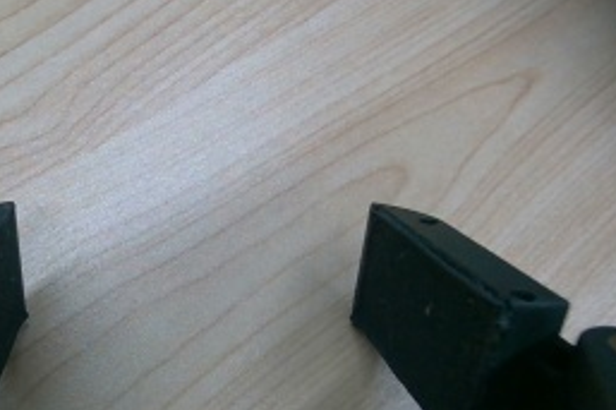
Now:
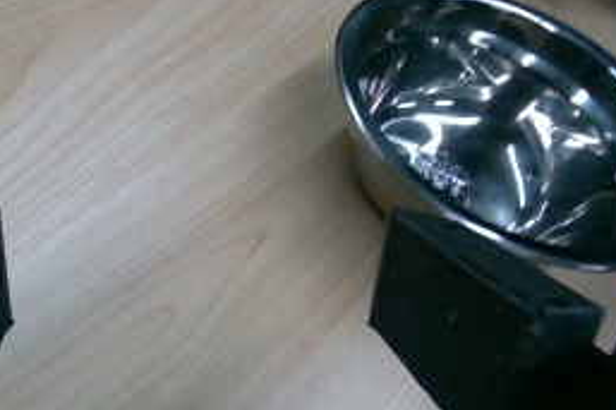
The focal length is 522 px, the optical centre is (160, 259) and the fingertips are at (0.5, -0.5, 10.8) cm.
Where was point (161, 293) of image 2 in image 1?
[386, 148]
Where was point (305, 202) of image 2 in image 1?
[593, 36]
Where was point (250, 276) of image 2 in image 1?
[518, 132]
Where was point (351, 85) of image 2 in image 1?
out of view
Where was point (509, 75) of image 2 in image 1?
out of view
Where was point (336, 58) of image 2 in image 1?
out of view
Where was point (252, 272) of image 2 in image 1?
[521, 126]
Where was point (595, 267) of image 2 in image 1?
out of view
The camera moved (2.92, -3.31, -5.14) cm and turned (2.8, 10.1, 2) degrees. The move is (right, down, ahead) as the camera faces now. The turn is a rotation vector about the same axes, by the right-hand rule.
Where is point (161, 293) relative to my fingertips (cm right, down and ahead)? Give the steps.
Same point in image 1: (386, 148)
Lens distortion: small
With the camera's turn undone = (386, 148) rotated by (-2.8, -10.1, -2) degrees = (279, 174)
Disparity in y = 174 - 293 = -119 px
Pixels from centre = 174 - 259 = -85 px
Depth = (focal length × move down - pixels from centre × move ahead) / disparity = (522 × (-3.31) - (-85) × (-5.14)) / (-119) = (-1727.82 - 436.9) / (-119) = -2164.72 / (-119) = 18.2 cm
Right of the camera = (x - centre x) × depth / focal length = (161 - 160) × 18.2 / 522 = 0.0 cm
Down from the camera = (y - centre y) × depth / focal length = (293 - 259) × 18.2 / 522 = 1.2 cm
Offset = (right, down, depth) - fingertips = (0.0, 1.2, 18.2) - (0.5, -0.5, 10.8) = (-0.5, 1.7, 7.4) cm
Between the fingers? no
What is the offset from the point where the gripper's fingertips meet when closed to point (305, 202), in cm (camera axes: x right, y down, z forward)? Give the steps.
Same point in image 1: (593, 36)
Lens distortion: small
With the camera's turn undone = (593, 36) rotated by (-2.8, -10.1, -2) degrees = (444, 77)
Disparity in x = 444 - 305 = 139 px
Pixels from centre = 444 - 160 = 284 px
Depth = (focal length × move right - pixels from centre × move ahead) / disparity = (522 × 2.92 - 284 × (-5.14)) / 139 = (1524.24 - (-1459.76)) / 139 = 2984 / 139 = 21.5 cm
Right of the camera = (x - centre x) × depth / focal length = (305 - 160) × 21.5 / 522 = 6.0 cm
Down from the camera = (y - centre y) × depth / focal length = (202 - 259) × 21.5 / 522 = -2.3 cm
Offset = (right, down, depth) - fingertips = (6.0, -2.3, 21.5) - (0.5, -0.5, 10.8) = (5.5, -1.8, 10.7) cm
Between the fingers? no
